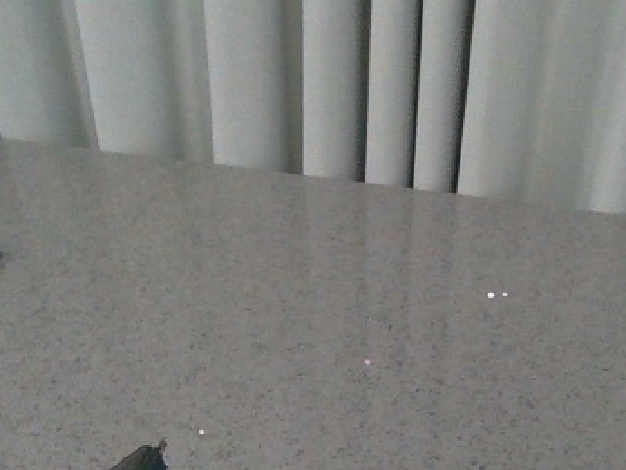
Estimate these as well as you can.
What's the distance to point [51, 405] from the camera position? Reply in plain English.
Point [51, 405] sits about 18.1 in away.

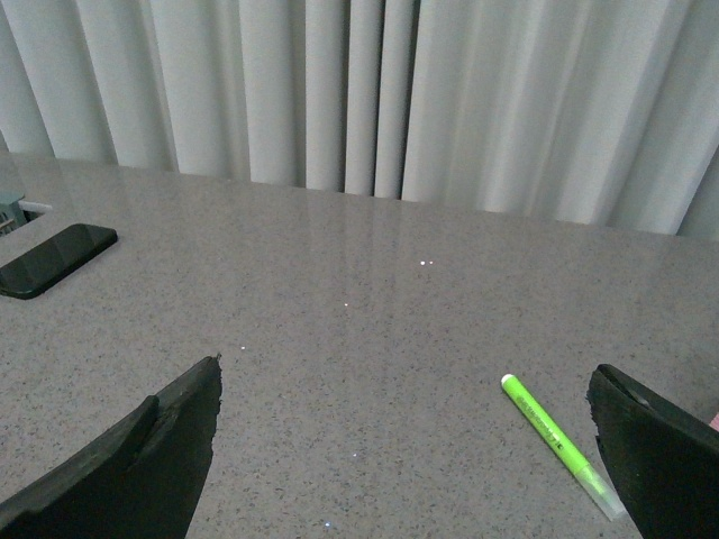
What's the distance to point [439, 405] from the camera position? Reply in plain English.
Point [439, 405] sits about 15.0 in away.

